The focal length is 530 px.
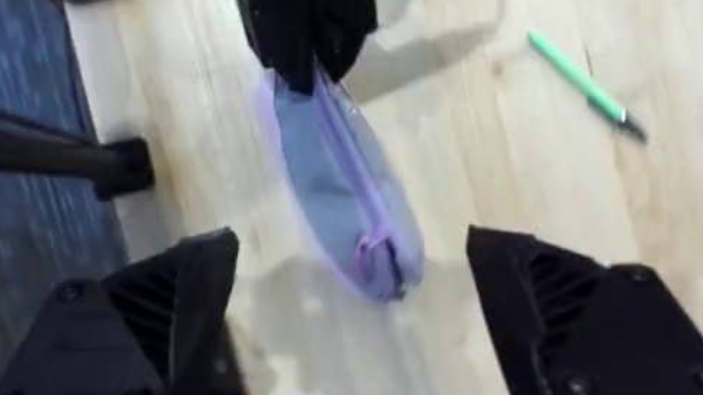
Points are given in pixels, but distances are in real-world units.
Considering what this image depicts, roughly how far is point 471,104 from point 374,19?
152mm

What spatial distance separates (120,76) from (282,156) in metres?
0.161

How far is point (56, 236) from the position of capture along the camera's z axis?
1331mm

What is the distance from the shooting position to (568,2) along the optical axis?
19.28 inches

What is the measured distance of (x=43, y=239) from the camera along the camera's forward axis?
4.360 ft

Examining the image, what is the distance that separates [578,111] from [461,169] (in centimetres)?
12.0

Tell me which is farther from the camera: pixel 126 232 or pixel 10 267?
pixel 10 267

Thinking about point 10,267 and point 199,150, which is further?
point 10,267

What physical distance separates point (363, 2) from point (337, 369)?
1.026ft

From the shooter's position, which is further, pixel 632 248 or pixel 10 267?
pixel 10 267

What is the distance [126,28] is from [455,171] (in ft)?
1.057

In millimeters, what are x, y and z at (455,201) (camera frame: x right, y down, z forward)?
(95, 4, 485)

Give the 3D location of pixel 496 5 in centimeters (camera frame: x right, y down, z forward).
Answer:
(13.2, -17.6, 48.7)

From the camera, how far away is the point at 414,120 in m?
0.484

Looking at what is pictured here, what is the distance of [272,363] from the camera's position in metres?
0.479

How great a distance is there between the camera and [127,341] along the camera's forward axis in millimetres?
122

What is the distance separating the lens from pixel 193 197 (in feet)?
1.565

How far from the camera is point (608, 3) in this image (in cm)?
49.1

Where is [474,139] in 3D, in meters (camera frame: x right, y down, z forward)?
(0.112, -0.053, 0.486)

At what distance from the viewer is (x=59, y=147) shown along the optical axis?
0.341 meters

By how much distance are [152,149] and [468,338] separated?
33.2 cm
